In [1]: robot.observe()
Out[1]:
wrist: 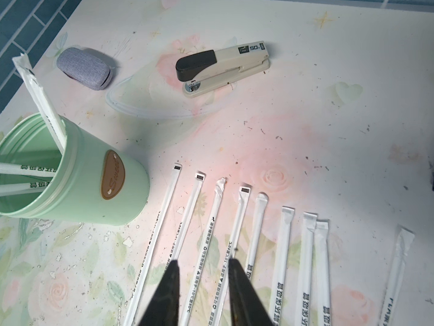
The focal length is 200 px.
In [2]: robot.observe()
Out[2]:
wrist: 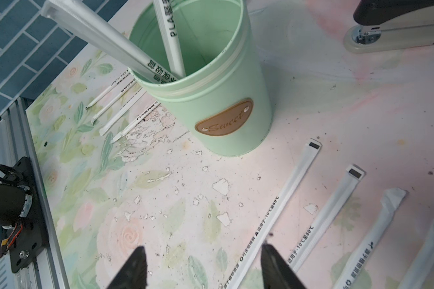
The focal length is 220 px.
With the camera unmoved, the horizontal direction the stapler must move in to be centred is left.
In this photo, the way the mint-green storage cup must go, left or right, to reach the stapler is right.
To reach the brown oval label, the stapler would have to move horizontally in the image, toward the left.
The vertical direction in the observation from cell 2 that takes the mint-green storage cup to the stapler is up.
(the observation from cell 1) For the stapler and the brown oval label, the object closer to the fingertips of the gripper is the brown oval label.
